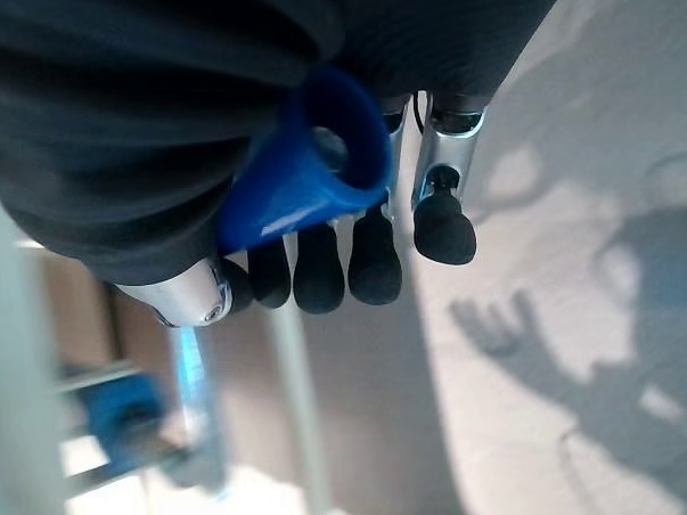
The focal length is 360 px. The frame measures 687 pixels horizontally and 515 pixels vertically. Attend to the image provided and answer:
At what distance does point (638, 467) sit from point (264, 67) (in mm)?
534

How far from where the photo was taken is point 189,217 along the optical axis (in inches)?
2.67

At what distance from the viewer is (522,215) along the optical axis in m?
0.44

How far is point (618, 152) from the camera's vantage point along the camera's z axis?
391 millimetres

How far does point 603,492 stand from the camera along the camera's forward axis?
1.343 feet

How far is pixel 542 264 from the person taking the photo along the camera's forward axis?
0.44m

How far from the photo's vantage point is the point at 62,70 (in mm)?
41

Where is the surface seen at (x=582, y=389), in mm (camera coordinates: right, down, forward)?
(276, 153, 423)

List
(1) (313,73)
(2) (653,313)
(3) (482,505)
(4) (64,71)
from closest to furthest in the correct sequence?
(4) (64,71) → (1) (313,73) → (2) (653,313) → (3) (482,505)

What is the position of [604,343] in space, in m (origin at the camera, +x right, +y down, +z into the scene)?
(0.288, 0.096, 0.409)

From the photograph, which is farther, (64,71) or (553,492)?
(553,492)

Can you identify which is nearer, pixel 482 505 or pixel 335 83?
pixel 335 83

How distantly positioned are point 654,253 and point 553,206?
0.10 m

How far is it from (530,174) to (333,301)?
1.295 ft

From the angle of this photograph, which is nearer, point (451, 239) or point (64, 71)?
point (64, 71)

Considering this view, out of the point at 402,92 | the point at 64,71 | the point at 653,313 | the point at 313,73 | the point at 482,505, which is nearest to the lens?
the point at 64,71

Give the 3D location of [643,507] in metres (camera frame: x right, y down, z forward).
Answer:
(0.324, 0.271, 0.384)

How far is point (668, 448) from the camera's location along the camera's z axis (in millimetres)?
370

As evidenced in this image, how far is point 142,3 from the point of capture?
41 mm

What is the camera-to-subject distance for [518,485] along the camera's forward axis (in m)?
0.47

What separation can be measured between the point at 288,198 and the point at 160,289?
1.54 inches

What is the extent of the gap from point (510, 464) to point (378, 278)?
0.50 metres

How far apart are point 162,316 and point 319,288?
5.0 centimetres
